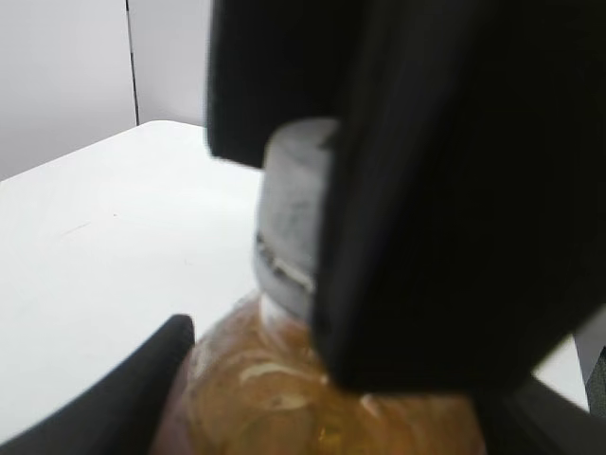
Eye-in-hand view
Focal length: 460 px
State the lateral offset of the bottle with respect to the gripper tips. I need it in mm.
left: 10 millimeters
